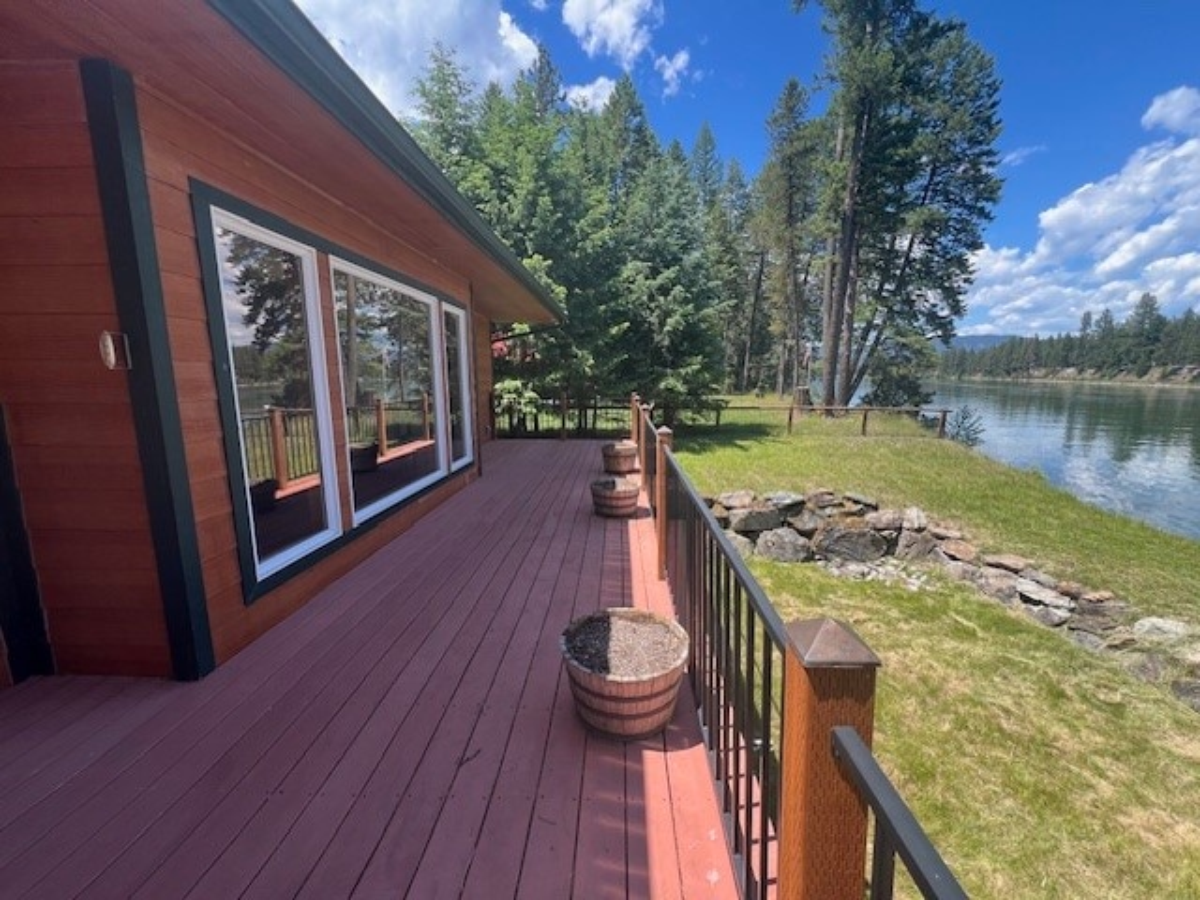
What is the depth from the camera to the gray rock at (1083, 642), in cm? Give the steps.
Opposite edges: (1068, 631), (1103, 647)
Real size across the view ≈ 35.3 cm
Size in pixels = √((1103 - 1068)² + (647 - 631)²) = 38 px
Focal length ≈ 540 px
Distance from the camera = focal length · real size / size in pixels = 540 · 35.3 / 38 = 501.6 cm
